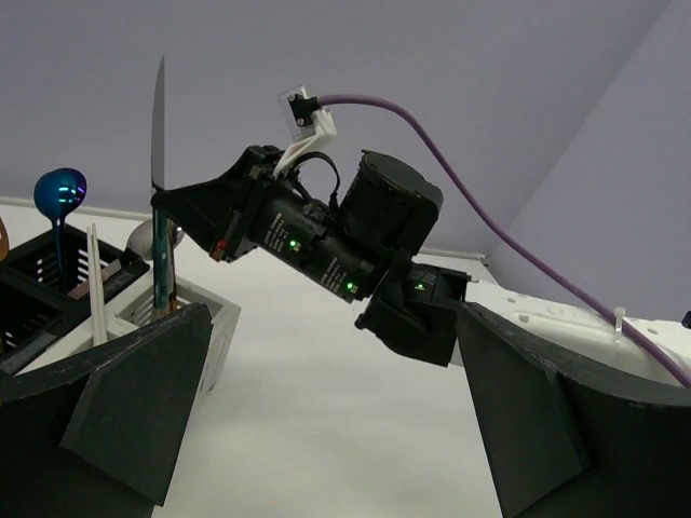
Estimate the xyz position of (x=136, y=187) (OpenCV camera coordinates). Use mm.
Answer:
(-365, -134, 721)

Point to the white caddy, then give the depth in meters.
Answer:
(221, 328), 0.434 meters

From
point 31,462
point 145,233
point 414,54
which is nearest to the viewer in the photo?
point 31,462

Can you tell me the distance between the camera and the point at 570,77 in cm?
85.4

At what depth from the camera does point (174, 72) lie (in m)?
0.623

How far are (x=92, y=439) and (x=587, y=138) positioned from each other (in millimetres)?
1073

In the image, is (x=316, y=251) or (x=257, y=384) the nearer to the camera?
(x=316, y=251)

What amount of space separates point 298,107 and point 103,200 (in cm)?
54.7

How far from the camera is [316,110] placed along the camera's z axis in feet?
1.070

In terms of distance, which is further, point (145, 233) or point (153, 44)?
point (153, 44)

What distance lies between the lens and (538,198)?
3.391 ft

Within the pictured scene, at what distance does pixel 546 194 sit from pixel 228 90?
2.498ft

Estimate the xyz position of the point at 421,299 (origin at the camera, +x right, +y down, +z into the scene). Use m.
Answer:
(0.057, 0.027, 0.332)

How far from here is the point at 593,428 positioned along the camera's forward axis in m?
0.067

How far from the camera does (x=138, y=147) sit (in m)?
0.679

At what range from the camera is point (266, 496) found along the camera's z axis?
0.445 m

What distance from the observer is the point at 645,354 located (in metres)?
0.309

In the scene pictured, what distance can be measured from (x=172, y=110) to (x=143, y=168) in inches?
4.53
